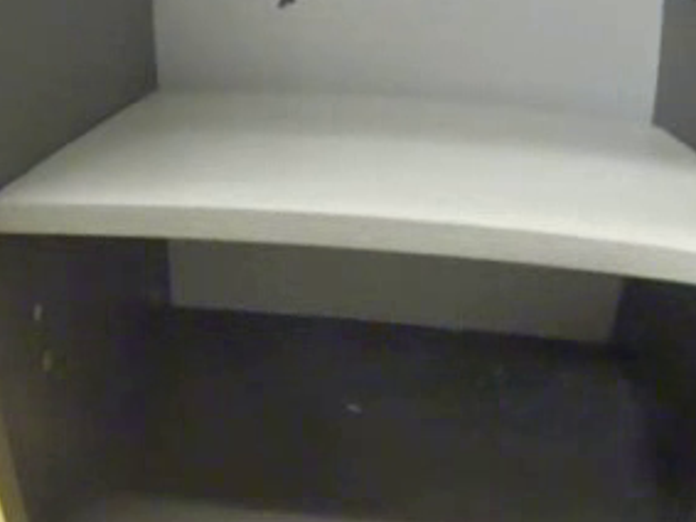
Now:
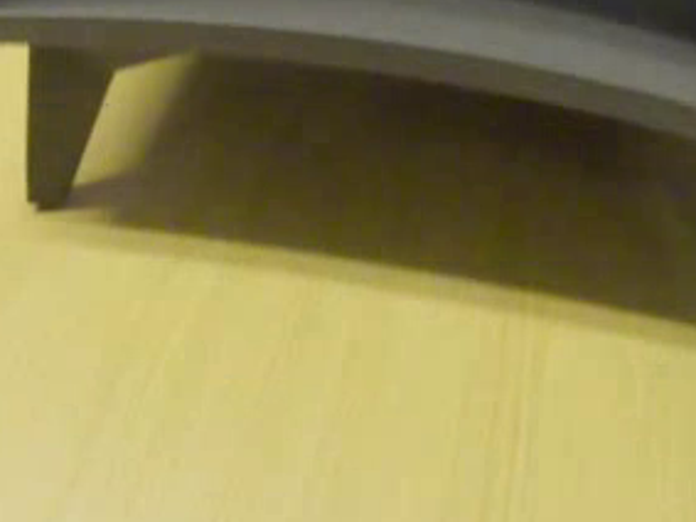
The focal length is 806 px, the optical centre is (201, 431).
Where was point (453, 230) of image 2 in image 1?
out of view
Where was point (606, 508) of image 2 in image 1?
out of view
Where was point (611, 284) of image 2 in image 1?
out of view
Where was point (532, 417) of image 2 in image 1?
out of view
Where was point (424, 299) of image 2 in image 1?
out of view
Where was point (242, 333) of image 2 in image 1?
out of view
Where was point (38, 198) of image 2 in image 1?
out of view
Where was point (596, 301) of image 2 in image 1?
out of view
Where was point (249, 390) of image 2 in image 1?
out of view
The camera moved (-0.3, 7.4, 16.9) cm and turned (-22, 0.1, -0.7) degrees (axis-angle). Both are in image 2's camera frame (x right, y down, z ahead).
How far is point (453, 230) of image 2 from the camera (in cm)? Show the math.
Match in image 1: out of view, so can't triangulate
Depth ≈ 32.5 cm
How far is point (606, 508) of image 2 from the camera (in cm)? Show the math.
Match in image 1: out of view, so can't triangulate
Depth ≈ 25.2 cm
